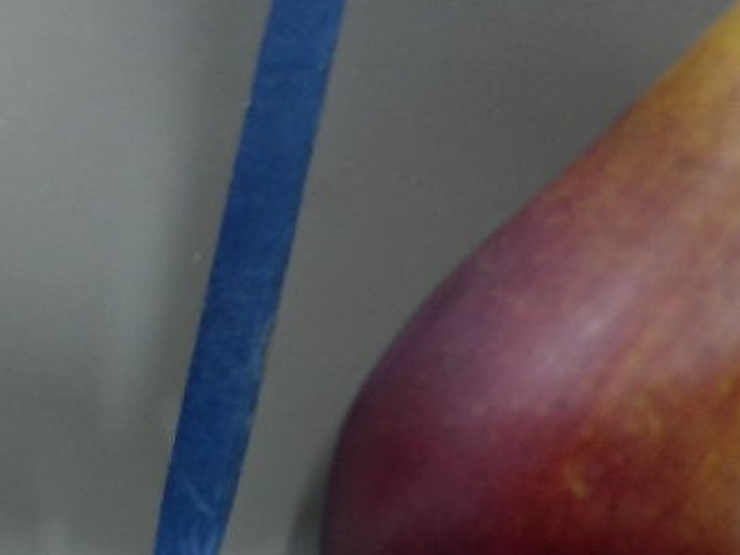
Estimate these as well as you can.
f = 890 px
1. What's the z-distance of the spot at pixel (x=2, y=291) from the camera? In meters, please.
Around 0.147 m.
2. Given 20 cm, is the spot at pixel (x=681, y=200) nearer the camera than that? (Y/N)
Y
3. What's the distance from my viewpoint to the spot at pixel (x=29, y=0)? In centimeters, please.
The depth is 13.8 cm.
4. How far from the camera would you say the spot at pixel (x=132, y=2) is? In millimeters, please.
It's 139 mm away.
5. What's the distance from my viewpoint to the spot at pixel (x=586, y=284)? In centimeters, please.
Estimated at 9.8 cm.
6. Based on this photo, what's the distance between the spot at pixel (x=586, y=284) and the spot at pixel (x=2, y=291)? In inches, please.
Estimated: 3.9 in.
